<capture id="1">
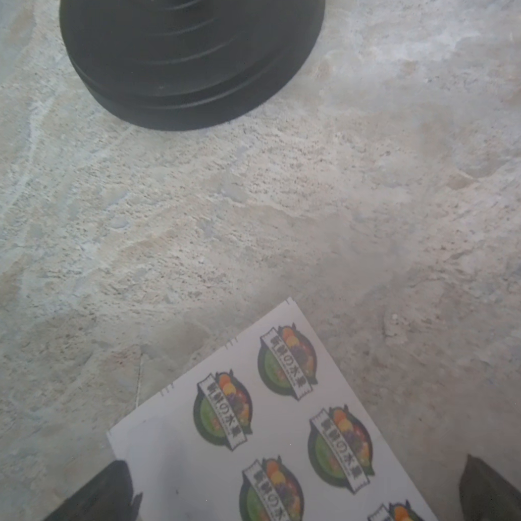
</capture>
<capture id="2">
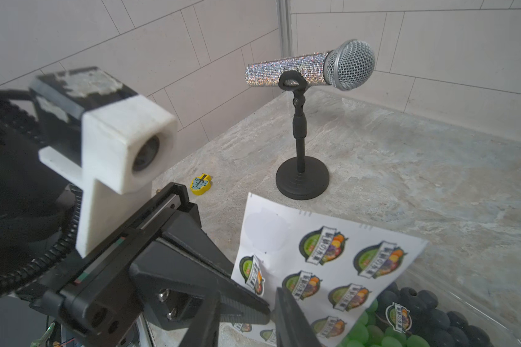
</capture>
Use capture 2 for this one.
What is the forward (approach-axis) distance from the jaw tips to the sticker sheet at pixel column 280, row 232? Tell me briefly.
1.4 cm.
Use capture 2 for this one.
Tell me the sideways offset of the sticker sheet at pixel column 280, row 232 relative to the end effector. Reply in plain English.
1.5 cm to the right to line up with the sticker sheet at pixel column 280, row 232.
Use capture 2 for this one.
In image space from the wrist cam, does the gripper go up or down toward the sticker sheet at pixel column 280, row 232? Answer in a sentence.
The gripper should go up.
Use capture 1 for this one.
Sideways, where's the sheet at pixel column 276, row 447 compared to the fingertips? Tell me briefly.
Approximately 0.6 cm to the left.
